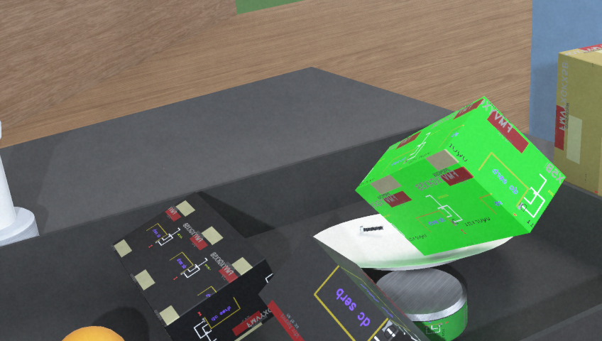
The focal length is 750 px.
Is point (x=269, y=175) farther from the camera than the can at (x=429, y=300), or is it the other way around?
point (x=269, y=175)
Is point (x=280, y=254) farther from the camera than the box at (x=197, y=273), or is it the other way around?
point (x=280, y=254)
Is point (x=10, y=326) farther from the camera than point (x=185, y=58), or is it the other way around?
point (x=185, y=58)
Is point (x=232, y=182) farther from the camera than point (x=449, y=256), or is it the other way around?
point (x=232, y=182)
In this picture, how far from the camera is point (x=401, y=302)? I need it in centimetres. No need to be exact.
65
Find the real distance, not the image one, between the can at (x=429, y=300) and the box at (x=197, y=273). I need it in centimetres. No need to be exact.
20
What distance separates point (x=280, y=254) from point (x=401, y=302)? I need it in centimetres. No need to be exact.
20
